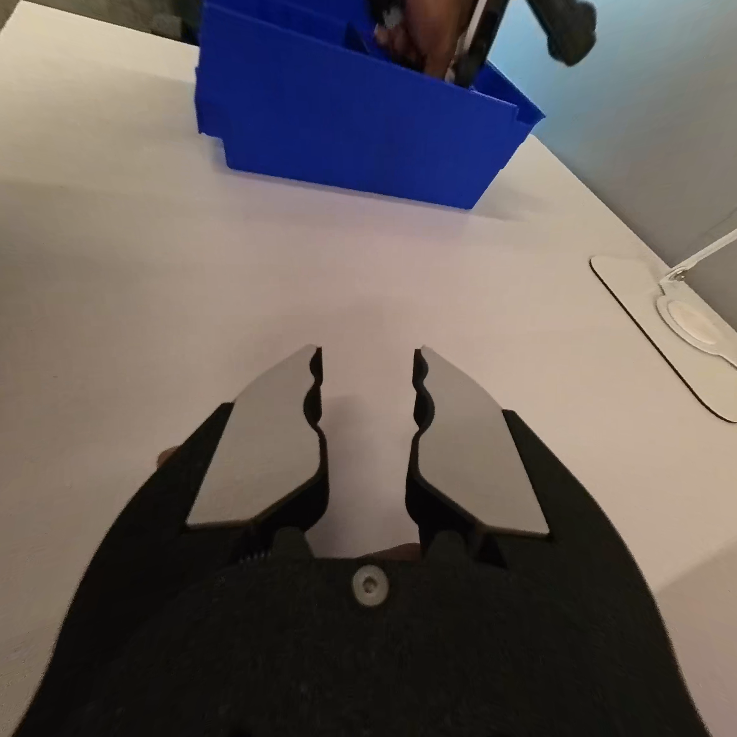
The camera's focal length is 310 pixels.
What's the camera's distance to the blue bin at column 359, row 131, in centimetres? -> 25.9 centimetres from the camera.
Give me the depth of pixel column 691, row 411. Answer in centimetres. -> Roughly 27.6 centimetres.
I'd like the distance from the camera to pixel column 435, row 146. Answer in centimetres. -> I'd estimate 28.2 centimetres.
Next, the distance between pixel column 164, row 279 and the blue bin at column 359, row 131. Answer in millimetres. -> Roughly 198 millimetres.
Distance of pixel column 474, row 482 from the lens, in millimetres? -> The camera is 69 millimetres from pixel column 474, row 482.
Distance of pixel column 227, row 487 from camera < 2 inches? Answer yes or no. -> No
